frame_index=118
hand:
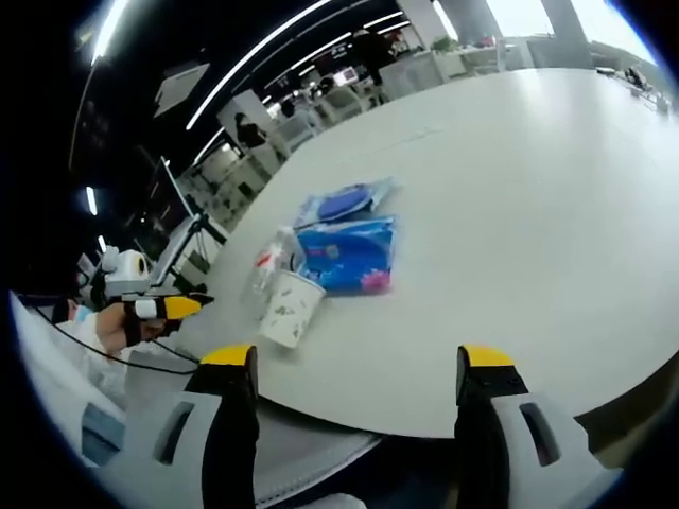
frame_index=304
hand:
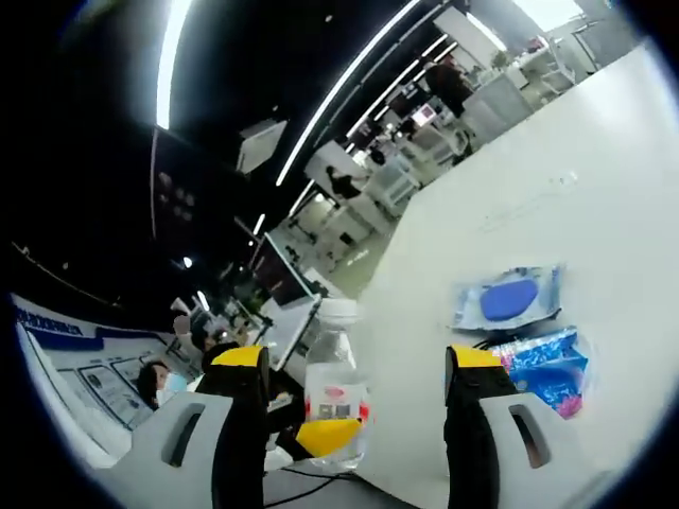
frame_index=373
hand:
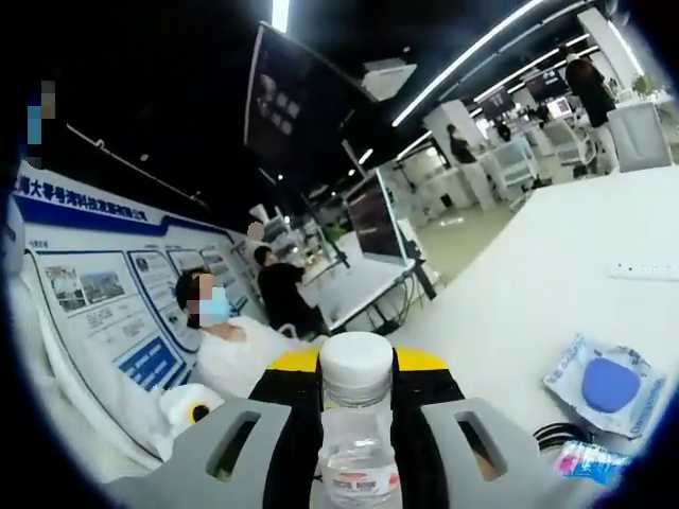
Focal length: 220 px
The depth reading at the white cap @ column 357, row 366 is 8.5 cm.
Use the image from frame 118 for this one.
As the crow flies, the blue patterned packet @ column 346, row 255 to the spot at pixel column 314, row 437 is 21.8 cm.
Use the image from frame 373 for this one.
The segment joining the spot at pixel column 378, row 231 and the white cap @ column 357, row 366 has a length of 56.2 cm.
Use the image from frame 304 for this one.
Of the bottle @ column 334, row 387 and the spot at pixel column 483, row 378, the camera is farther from the bottle @ column 334, row 387.
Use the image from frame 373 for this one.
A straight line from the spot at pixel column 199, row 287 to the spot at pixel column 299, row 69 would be 76.0 cm long.
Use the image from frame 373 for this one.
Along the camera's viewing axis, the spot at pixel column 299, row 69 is 38.0 cm out.
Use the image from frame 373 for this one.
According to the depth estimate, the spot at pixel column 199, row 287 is 67.0 cm from the camera.
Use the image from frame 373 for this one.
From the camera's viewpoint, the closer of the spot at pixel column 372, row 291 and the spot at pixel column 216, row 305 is the spot at pixel column 372, row 291.
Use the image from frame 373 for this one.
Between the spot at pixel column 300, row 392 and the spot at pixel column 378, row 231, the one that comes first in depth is the spot at pixel column 300, row 392.
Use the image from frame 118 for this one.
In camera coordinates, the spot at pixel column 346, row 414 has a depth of 17.0 cm.
